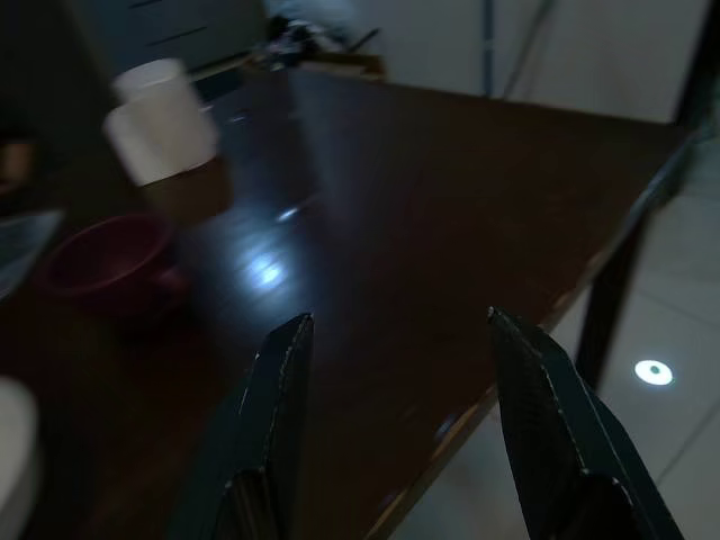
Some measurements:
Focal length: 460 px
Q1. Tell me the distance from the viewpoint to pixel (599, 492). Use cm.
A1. 6.6 cm

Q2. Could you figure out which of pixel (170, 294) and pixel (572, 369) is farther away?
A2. Pixel (170, 294)

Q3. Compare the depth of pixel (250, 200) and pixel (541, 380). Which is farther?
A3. Pixel (250, 200)

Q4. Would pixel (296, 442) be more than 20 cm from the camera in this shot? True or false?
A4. False

